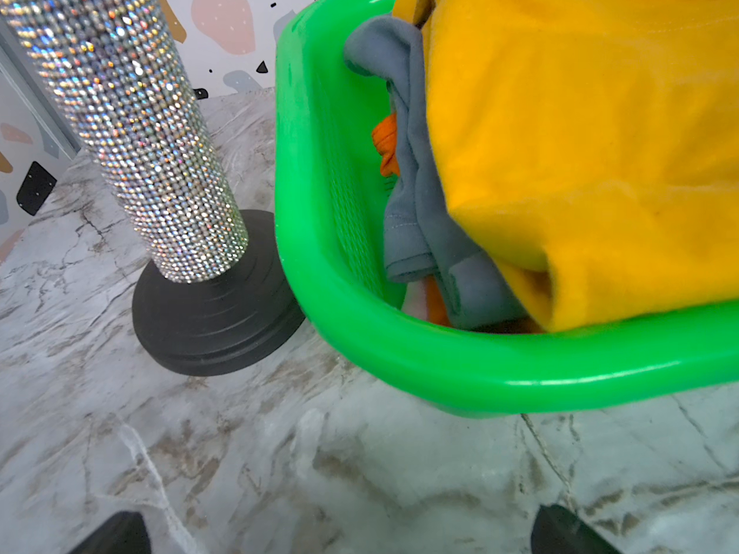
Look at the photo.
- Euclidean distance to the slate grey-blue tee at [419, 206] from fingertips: 123 mm.
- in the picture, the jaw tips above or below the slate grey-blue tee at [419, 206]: Below.
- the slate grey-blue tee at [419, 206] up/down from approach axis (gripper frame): Up by 44 mm.
